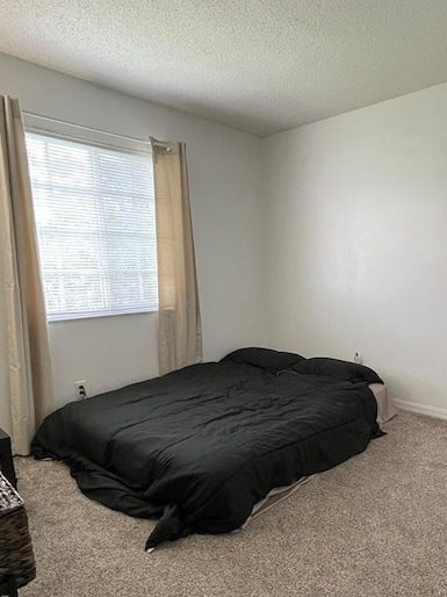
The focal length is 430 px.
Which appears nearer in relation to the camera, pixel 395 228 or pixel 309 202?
pixel 395 228

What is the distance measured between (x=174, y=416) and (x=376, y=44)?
263 centimetres

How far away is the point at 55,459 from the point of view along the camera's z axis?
9.52 ft

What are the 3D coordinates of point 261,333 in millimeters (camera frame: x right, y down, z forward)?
(439, 410, 4712)

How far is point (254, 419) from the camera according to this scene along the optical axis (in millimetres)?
2619

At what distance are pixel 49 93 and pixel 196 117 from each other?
1.31 meters

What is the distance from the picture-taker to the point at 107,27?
2.71 m

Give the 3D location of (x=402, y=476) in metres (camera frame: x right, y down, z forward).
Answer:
(1.08, 1.07, 2.40)

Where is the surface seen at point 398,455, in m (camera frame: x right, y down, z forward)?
(1.17, 1.05, 2.68)

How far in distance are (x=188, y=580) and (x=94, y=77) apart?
328 centimetres

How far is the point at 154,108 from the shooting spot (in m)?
3.90

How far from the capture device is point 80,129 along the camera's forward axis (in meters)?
3.46

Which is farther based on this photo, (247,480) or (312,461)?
(312,461)

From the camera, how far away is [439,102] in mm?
3339

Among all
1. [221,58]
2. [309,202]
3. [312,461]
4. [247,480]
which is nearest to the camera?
[247,480]

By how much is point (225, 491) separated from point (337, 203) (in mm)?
2931

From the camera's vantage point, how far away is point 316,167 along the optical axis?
4.23m

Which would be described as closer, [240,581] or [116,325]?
[240,581]

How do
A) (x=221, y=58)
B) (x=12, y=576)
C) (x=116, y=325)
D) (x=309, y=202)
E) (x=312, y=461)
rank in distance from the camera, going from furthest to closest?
(x=309, y=202), (x=116, y=325), (x=221, y=58), (x=312, y=461), (x=12, y=576)

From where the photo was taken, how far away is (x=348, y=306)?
3993 mm

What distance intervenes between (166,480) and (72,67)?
279 cm

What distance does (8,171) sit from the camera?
304 cm

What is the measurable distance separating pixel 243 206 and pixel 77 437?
2.77 meters
